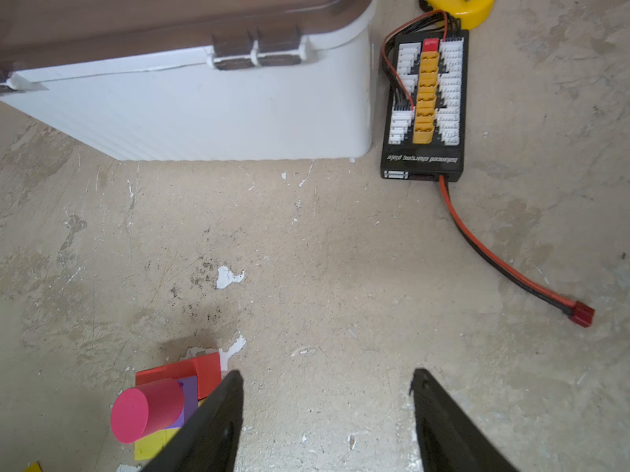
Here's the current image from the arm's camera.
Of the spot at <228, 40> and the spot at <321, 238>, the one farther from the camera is the spot at <321, 238>.
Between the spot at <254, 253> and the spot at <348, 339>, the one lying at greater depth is the spot at <254, 253>.
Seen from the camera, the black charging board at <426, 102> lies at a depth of 22.6 cm.
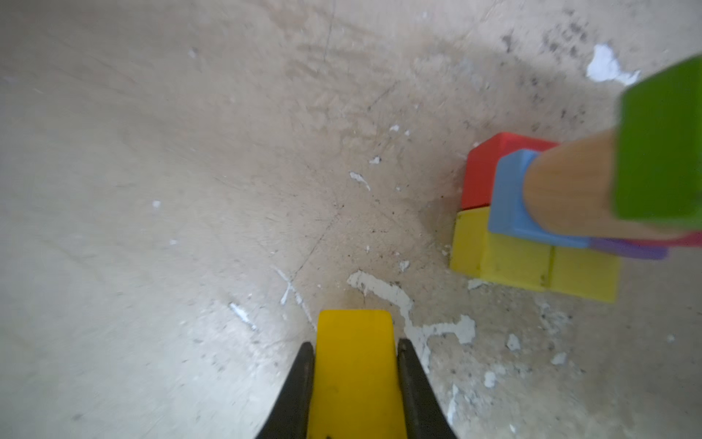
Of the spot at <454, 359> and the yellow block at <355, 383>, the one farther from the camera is the spot at <454, 359>.
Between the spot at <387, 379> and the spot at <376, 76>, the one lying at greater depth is the spot at <376, 76>.
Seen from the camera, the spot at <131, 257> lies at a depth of 12.5 cm.
